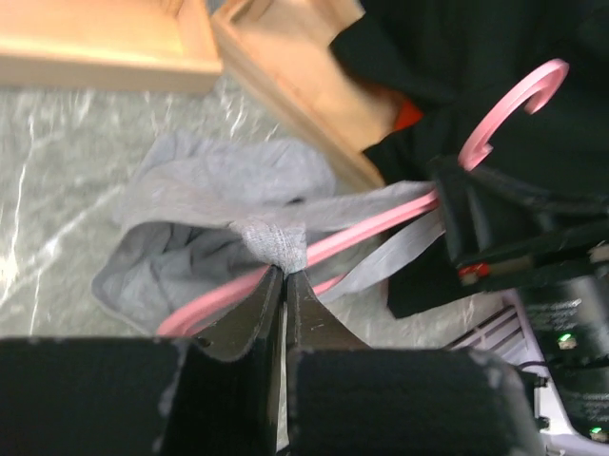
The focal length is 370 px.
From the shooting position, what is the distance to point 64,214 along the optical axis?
0.333 meters

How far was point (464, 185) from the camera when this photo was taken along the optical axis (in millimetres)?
260

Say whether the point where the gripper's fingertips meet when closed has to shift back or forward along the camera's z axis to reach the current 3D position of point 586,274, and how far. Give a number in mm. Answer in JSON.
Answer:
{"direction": "forward", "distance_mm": 50}

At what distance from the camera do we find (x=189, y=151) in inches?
16.19

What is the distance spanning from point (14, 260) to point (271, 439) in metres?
0.320

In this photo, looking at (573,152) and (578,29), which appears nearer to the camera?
(578,29)

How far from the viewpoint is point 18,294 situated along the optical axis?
0.303m

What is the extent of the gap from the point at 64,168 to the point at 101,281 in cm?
11.1

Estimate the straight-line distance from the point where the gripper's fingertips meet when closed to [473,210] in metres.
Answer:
0.165

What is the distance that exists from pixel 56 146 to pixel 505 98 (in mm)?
367

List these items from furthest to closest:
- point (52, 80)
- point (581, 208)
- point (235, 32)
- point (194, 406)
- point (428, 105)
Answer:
1. point (428, 105)
2. point (235, 32)
3. point (52, 80)
4. point (581, 208)
5. point (194, 406)

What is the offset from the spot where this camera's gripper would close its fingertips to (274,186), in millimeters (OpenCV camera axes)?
(-26, -66, 260)

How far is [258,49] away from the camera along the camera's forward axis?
495 mm

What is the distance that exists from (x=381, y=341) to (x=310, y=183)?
9.89 inches

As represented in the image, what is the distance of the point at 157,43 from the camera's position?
411 mm

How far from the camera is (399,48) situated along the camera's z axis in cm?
57.4

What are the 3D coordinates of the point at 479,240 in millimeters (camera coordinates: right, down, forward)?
(119, 7, 250)

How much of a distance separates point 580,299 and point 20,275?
1.330ft

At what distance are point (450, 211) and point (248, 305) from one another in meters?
0.210

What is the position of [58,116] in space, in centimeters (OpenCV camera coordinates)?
(-23.0, -10.7, 34.6)

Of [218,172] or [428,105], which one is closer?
[218,172]

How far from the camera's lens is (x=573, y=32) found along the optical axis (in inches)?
14.15

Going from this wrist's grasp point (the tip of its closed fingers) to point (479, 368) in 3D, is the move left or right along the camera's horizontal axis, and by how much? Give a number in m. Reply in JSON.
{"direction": "right", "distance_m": 0.022}

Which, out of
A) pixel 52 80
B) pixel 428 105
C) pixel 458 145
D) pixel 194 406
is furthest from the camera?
pixel 428 105

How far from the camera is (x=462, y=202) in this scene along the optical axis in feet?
0.860

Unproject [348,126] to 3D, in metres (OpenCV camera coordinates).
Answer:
(0.070, -0.159, 0.569)

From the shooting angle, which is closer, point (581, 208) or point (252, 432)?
point (252, 432)
